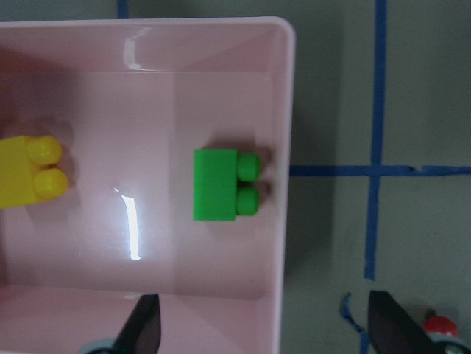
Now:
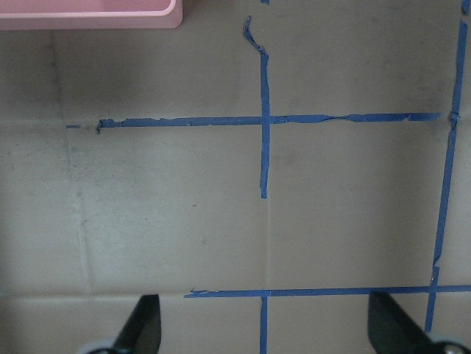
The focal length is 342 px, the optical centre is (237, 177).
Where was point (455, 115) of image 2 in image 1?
out of view
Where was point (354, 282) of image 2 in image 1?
out of view
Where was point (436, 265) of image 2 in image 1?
out of view
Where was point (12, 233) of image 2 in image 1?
out of view
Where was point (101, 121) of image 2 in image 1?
out of view
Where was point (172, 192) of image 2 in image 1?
out of view
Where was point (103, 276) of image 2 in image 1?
out of view
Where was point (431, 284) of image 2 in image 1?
out of view
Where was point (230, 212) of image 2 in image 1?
out of view
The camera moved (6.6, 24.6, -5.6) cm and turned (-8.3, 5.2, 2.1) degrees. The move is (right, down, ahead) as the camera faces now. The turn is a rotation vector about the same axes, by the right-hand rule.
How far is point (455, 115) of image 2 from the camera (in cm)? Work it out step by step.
Match in image 1: out of view, so can't triangulate
Depth: about 42.9 cm
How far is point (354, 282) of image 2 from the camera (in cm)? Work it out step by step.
Match in image 1: out of view, so can't triangulate
Depth: about 47.9 cm
